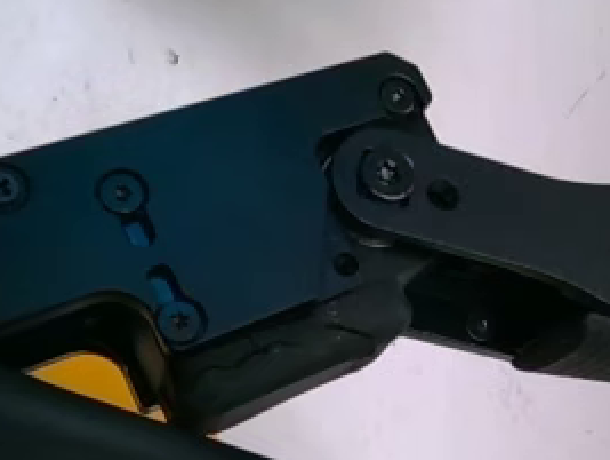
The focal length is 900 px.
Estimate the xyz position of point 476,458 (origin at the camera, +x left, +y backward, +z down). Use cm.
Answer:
(-9.0, -46.0, 12.1)

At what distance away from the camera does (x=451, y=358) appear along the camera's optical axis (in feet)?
1.448

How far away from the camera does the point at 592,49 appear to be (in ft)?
2.151

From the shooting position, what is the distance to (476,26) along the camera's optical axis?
49.7 cm

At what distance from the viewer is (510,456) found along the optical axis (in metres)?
0.494

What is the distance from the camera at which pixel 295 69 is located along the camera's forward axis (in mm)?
364

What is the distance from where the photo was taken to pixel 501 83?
0.515m

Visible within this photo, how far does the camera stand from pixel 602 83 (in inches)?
26.15

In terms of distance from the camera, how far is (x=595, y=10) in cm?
66.9

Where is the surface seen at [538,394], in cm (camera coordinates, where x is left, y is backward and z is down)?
(-14.1, -52.8, 10.0)

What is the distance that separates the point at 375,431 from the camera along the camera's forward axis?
1.264 ft
